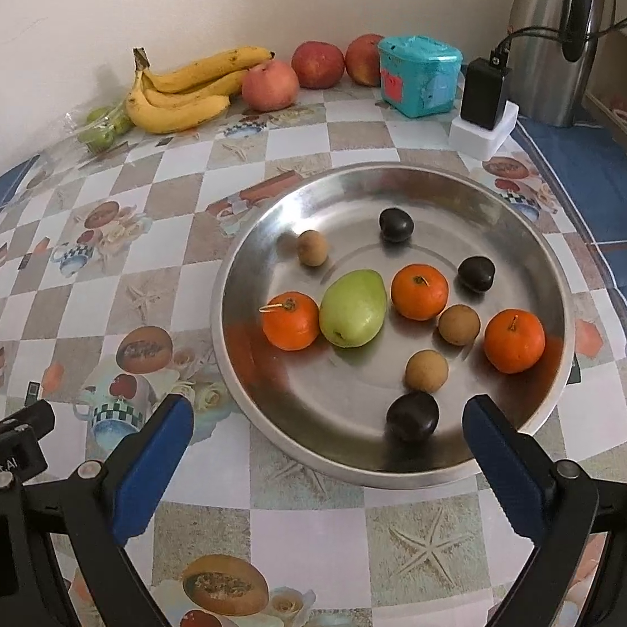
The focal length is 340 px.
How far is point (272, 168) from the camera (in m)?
0.320
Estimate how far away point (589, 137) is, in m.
0.335
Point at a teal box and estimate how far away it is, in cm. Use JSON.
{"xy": [418, 68], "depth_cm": 29.4}
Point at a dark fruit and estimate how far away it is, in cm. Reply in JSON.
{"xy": [412, 419], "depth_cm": 17.3}
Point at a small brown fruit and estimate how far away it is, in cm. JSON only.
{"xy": [427, 368], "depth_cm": 18.8}
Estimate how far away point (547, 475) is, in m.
0.062
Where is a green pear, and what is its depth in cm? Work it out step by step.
Location: (353, 305)
Edge pixels: (353, 271), (353, 347)
Apparent size = 347 - 271 = 76 px
Physical size ~ 4.7 cm
Distance from the camera = focal length * physical size / apparent size = 340 * 4.7 / 76 = 21.0 cm
